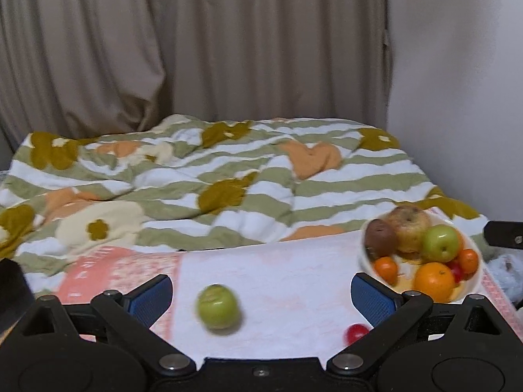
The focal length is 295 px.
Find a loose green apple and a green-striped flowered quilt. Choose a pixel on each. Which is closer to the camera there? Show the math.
Loose green apple: pixel (218, 307), depth ≈ 30.9 cm
Green-striped flowered quilt: pixel (191, 181), depth ≈ 90.0 cm
Depths: 30.9 < 90.0
Closer to the camera: loose green apple
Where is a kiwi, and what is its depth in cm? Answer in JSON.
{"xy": [380, 238], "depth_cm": 36.1}
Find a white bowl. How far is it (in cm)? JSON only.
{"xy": [471, 281], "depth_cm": 33.0}
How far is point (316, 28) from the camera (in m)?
1.186
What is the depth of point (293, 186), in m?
0.890
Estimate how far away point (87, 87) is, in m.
1.111
